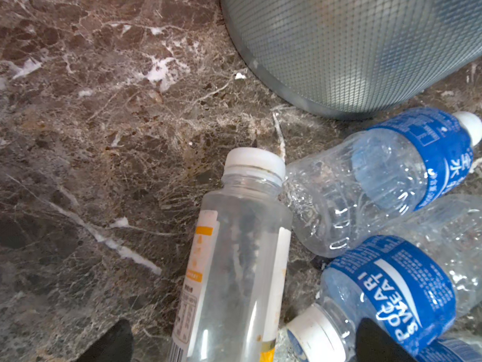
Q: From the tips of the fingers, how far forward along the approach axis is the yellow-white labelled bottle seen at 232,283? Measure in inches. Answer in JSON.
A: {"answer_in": 1.3}
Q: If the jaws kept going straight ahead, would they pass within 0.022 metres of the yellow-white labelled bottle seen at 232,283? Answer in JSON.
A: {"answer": true}
